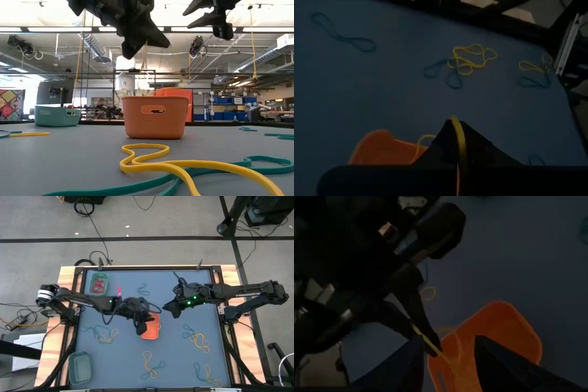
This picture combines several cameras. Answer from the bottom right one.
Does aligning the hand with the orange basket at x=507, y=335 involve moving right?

yes

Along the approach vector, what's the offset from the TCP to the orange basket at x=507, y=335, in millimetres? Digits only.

197

